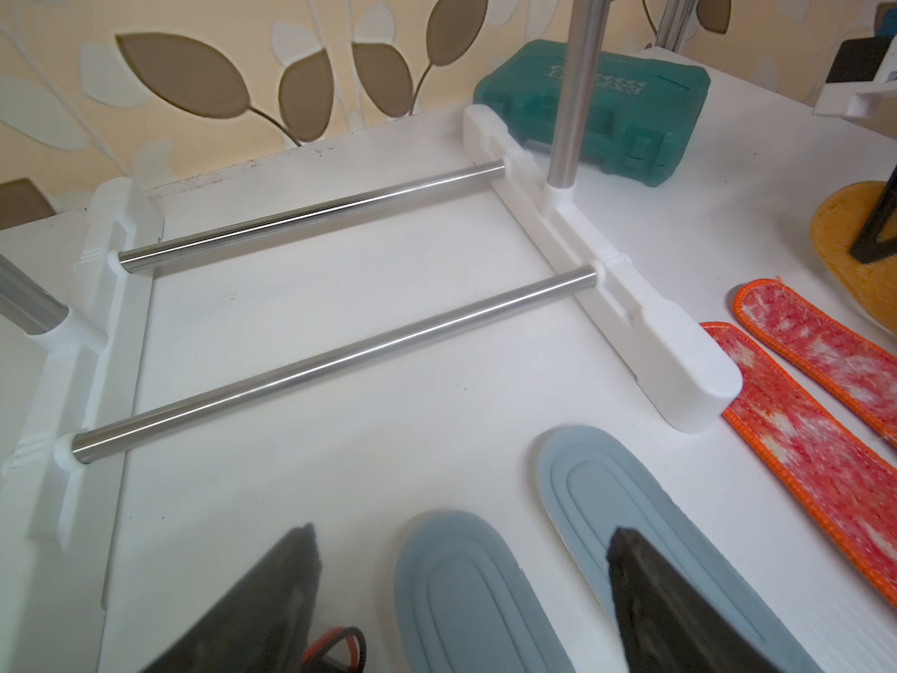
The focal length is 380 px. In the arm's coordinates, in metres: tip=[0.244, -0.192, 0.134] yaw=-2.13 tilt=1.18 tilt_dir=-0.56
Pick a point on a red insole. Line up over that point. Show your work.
Red insole: at (871, 524)
Where the gripper would land: (466, 612)
Offset right in the image ≈ 0.225 m
Offset up in the image ≈ 0.037 m
Image right, in the arm's axes = (cos(yaw), sin(yaw)) = (cos(-2.13), sin(-2.13)) = (-0.531, -0.848)
Image up, in the arm's axes = (-sin(yaw), cos(yaw)) = (0.848, -0.531)
Move = offset right × image right + offset up × image up = 0.225 × (-0.531, -0.848) + 0.037 × (0.848, -0.531) = (-0.088, -0.210) m
New position = tip + move = (0.244, -0.192) + (-0.088, -0.210) = (0.156, -0.402) m
Distance to move = √((-0.088)² + (-0.210)²) = 0.228 m
Lined up already (within 0.02 m)? 0.228 ≥ 0.02, so no
